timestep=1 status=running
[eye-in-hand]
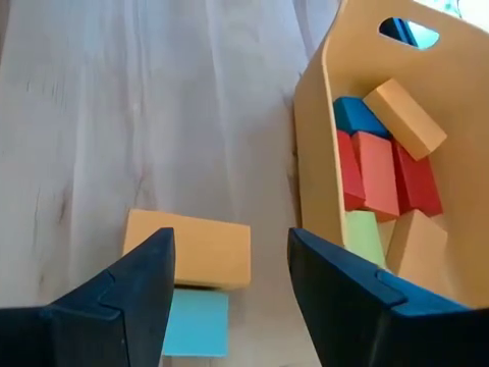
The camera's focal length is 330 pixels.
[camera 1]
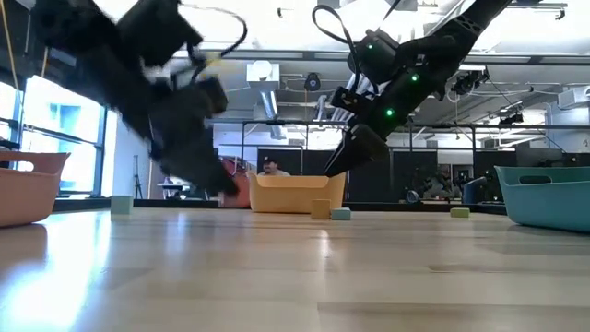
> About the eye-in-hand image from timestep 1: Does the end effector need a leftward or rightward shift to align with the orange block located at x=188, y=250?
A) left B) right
A
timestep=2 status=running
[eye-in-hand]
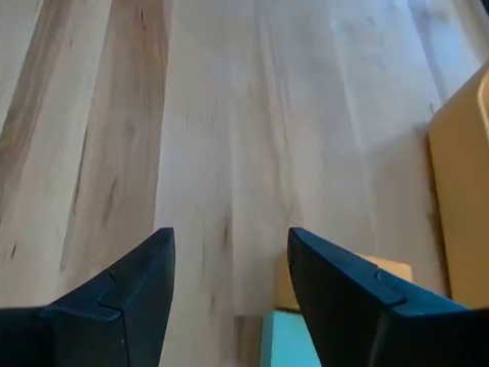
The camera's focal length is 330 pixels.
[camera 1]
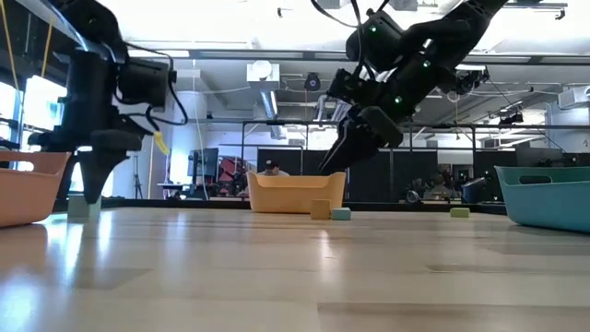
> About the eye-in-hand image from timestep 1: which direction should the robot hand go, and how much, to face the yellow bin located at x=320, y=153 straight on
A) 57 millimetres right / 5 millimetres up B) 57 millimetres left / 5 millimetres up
A
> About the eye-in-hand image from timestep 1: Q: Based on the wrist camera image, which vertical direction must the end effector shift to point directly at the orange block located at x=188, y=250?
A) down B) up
A
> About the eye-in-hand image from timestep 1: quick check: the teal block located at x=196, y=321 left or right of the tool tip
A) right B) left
B
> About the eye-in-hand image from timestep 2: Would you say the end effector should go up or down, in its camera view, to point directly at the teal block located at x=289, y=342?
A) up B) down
B
